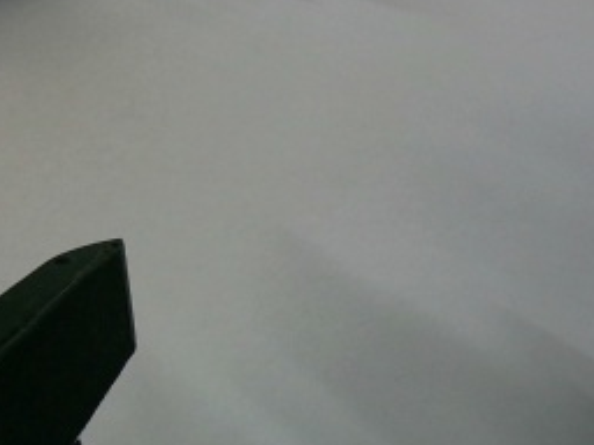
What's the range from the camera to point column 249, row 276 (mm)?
149 millimetres

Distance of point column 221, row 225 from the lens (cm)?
16 centimetres

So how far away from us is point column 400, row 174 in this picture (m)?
0.16 metres

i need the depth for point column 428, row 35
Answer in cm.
19 centimetres

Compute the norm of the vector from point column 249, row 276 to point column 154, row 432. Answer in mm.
48 millimetres

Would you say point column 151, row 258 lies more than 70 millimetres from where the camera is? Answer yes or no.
yes

